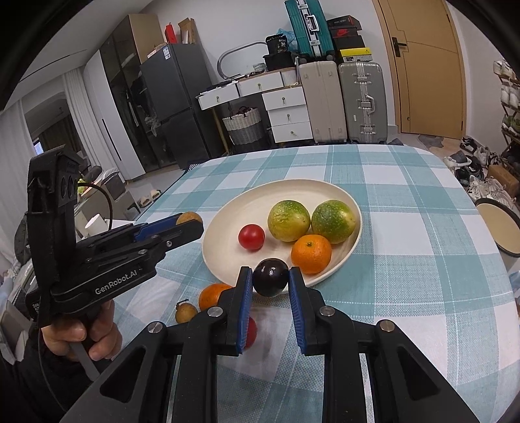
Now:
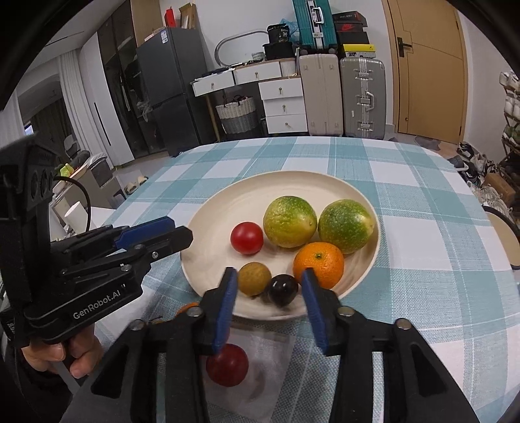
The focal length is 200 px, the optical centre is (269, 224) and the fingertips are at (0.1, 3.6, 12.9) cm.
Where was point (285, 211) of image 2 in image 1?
[284, 212]
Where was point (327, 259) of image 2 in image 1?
[315, 246]
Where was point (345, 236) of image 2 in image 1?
[330, 228]
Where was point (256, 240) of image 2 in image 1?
[258, 238]
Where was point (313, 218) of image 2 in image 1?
[306, 216]
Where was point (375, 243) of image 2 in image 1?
[357, 233]
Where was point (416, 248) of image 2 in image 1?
[399, 237]
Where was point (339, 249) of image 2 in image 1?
[326, 239]
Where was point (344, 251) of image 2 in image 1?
[332, 241]
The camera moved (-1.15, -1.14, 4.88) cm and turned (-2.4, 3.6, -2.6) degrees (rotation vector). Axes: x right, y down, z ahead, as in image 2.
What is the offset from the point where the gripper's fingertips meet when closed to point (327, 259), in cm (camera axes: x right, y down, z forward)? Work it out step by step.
Same point in image 1: (315, 246)
Lens distortion: small
Corrected for the turn = (315, 246) rotated by (2.4, -3.6, 2.6) degrees = (301, 239)
Shift in x = 301 - 327 = -26 px
Pixels from centre = 301 - 269 = 32 px
Depth = (focal length * move right - pixels from centre * move ahead) / shift = (200 * (-1.15) - 32 * 4.88) / (-26) = (-230 - 156.16) / (-26) = -386.16 / (-26) = 14.9 cm
Right of the camera ≈ 4.5 cm
Down from the camera ≈ 2.7 cm
Offset = (right, down, depth) - fingertips = (4.5, 2.7, 14.9) - (0.1, 3.6, 12.9) = (4.4, -0.9, 2.0) cm
Is that point where the fingertips would close? no
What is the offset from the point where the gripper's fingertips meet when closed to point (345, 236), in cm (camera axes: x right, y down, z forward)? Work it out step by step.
Same point in image 1: (330, 228)
Lens distortion: small
Corrected for the turn = (330, 228) rotated by (2.4, -3.6, 2.6) degrees = (316, 222)
Shift in x = 316 - 345 = -29 px
Pixels from centre = 316 - 269 = 47 px
Depth = (focal length * move right - pixels from centre * move ahead) / shift = (200 * (-1.15) - 47 * 4.88) / (-29) = (-230 - 229.36) / (-29) = -459.36 / (-29) = 15.8 cm
Right of the camera ≈ 6.4 cm
Down from the camera ≈ 0.9 cm
Offset = (right, down, depth) - fingertips = (6.4, 0.9, 15.8) - (0.1, 3.6, 12.9) = (6.3, -2.7, 2.9) cm
Is that point where the fingertips would close? no
